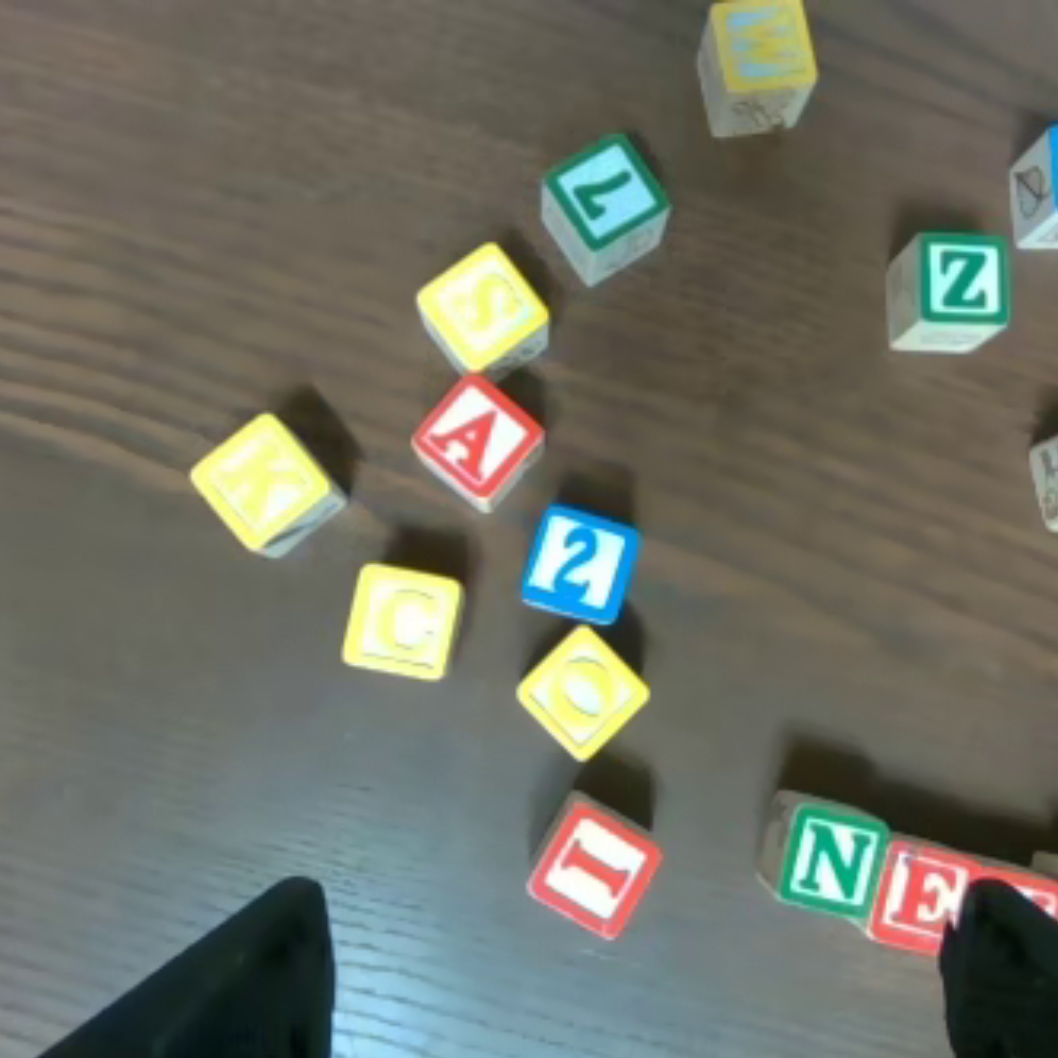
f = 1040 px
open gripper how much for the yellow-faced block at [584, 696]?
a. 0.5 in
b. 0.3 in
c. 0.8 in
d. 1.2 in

d. 1.2 in

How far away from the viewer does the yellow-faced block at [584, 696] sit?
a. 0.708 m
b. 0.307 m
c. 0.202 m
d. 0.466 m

b. 0.307 m

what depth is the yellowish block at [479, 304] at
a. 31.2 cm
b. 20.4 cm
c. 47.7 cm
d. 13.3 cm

a. 31.2 cm

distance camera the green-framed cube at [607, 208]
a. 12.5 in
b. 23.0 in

a. 12.5 in

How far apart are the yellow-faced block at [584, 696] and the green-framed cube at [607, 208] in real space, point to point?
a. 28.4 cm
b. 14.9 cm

b. 14.9 cm

